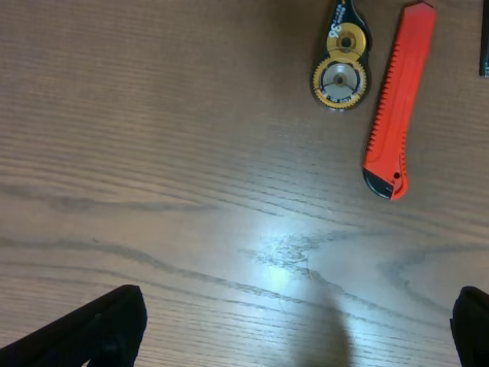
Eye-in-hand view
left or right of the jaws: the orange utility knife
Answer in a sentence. To reach the orange utility knife, the hand has to go right.
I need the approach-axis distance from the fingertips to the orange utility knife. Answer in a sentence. Measured along the approach axis, the fingertips are short of the orange utility knife by 168 millimeters.
